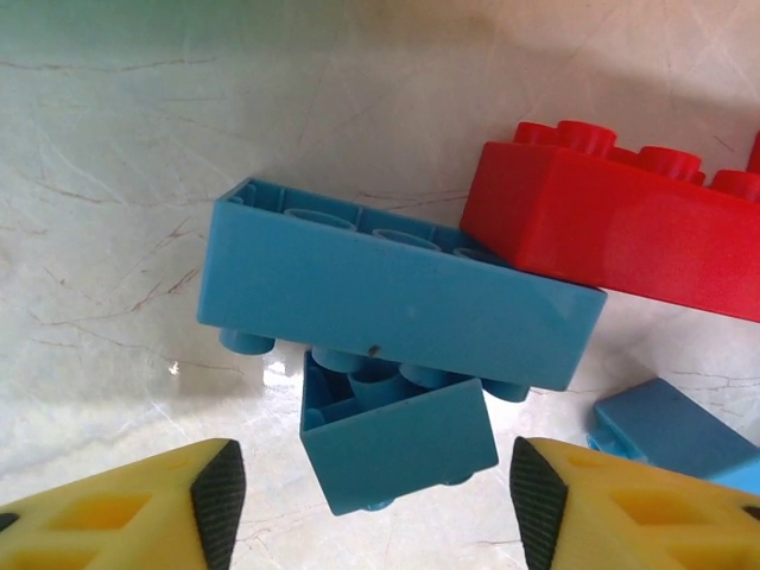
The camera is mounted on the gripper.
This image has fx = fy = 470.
Which is nearer to bumping into the bottom border of the picture: the red lego at (629, 226) or the small blue lego at (398, 439)?
Answer: The small blue lego
If a person looks straight into the lens, is the small blue lego at (398, 439) on their left side relative to the red lego at (629, 226)?
Answer: No
If the photo were rotated 180 degrees, would the long blue lego at (398, 291) be to the left or right of the red lego at (629, 226)?
Answer: Right
If pixel rows were numbered from the bottom of the photo upward, which of the red lego at (629, 226) or the small blue lego at (398, 439) would sit on a higher-numbered row?
Answer: The red lego
